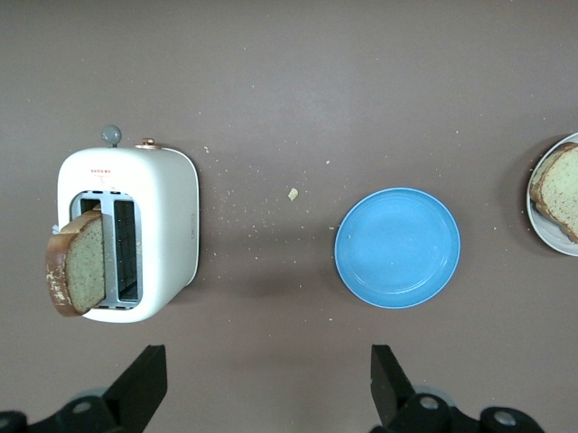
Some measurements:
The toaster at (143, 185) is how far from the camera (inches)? 16.3 in
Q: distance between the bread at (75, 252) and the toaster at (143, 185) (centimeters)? 10.3 cm
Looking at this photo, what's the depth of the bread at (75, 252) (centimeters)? 37.4 cm
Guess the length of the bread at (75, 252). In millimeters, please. 105 mm
